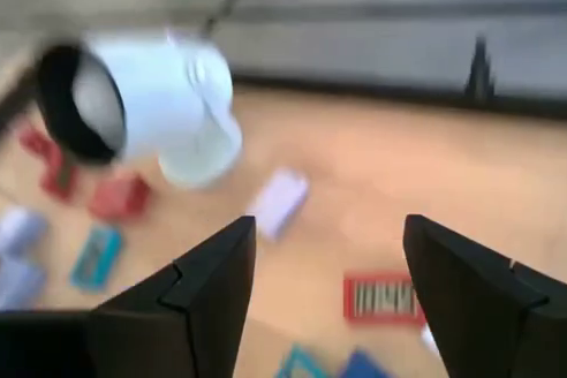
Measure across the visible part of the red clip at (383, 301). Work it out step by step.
Actual span ≈ 3.8 cm
Edge pixels: (383, 272), (383, 324)
Span in the image = 324 - 272 = 52 px
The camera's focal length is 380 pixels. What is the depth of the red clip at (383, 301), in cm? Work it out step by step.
Depth = focal length · actual span / span in the image = 380 · 3.8 / 52 = 27.8 cm
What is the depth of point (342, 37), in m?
1.795
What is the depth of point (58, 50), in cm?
31.3
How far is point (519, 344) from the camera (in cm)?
6.0
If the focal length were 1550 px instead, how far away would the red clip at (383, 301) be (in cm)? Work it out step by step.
Depth = focal length · actual span / span in the image = 1550 · 3.8 / 52 = 113.3 cm
